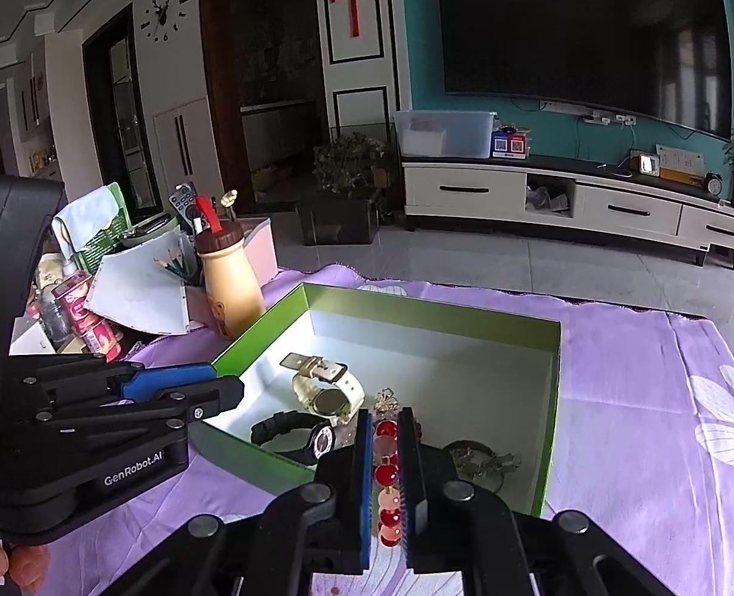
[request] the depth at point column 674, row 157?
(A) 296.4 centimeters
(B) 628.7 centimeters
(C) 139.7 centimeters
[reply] C
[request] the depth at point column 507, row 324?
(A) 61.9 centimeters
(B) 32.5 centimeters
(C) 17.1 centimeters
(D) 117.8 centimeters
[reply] B
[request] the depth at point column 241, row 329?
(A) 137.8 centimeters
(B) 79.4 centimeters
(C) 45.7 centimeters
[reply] C
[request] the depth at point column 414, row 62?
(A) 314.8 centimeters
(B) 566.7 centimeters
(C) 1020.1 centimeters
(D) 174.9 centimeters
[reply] D
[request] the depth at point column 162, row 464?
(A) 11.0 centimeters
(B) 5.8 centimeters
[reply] A
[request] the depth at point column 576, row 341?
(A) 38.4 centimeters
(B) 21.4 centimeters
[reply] A
